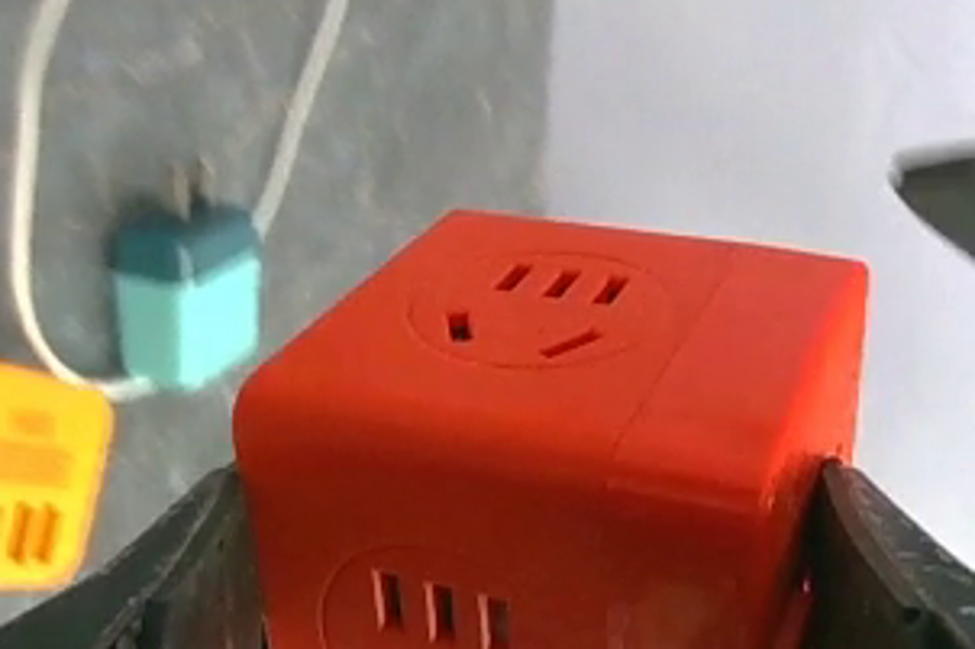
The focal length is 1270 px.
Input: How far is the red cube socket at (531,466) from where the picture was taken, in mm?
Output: ~119 mm
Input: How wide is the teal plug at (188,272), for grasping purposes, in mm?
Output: ~42 mm
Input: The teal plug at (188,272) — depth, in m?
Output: ~0.348 m
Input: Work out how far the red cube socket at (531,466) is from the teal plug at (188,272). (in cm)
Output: ~25.1 cm
